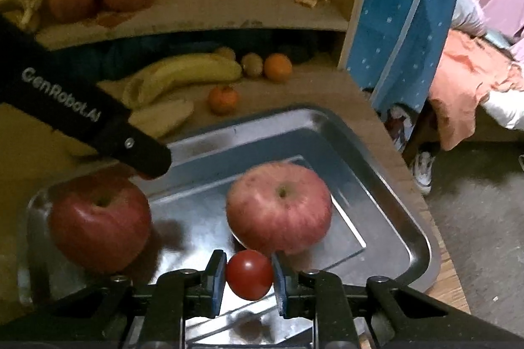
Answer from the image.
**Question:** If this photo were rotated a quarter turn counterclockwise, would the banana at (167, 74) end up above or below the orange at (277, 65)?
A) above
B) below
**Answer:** B

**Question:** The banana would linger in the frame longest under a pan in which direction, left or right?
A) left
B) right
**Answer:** A

